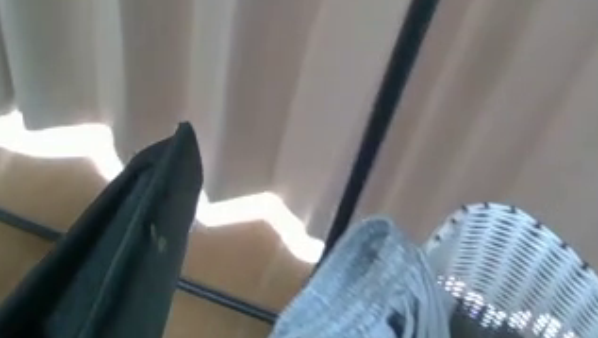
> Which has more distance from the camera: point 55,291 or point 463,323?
point 463,323
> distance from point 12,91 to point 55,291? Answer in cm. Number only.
105.6
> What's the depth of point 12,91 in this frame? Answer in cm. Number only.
109.1
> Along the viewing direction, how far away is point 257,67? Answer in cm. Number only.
94.9
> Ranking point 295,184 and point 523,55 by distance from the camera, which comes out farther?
point 295,184
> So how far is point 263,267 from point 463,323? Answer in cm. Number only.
36.6
